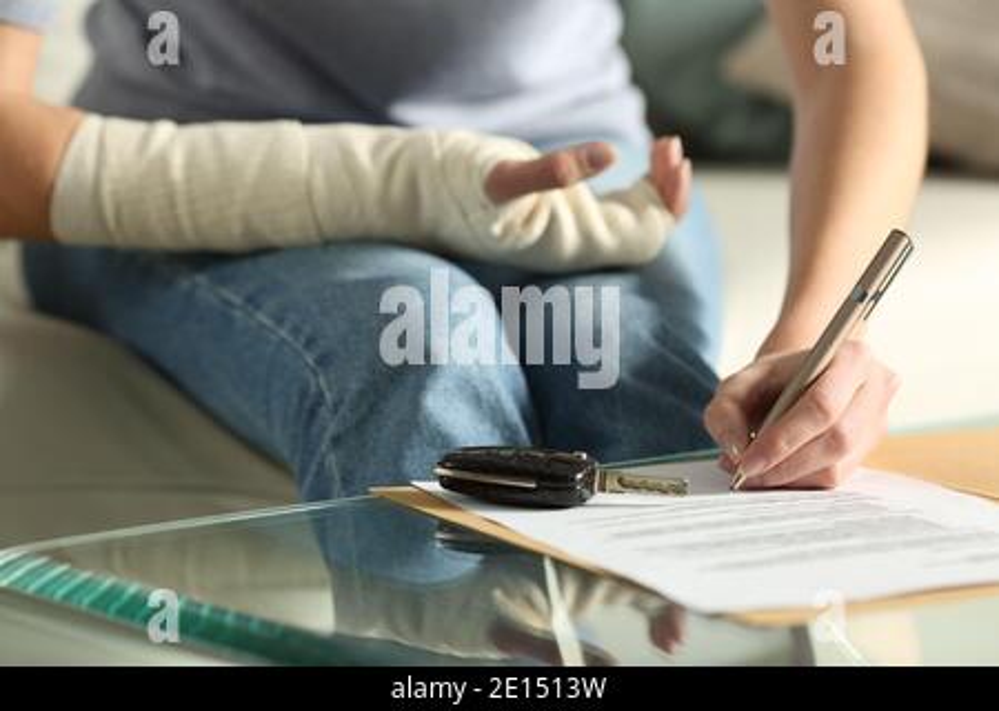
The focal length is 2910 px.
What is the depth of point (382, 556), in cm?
116.8
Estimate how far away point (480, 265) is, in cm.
150.9
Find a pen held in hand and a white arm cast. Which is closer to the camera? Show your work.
Pen held in hand: at (840, 329), depth ≈ 124.8 cm
White arm cast: at (336, 196), depth ≈ 146.5 cm
Comparison: 124.8 < 146.5
Closer: pen held in hand
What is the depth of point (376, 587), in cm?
113.4
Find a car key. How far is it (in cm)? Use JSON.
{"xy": [542, 476], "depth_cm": 120.2}
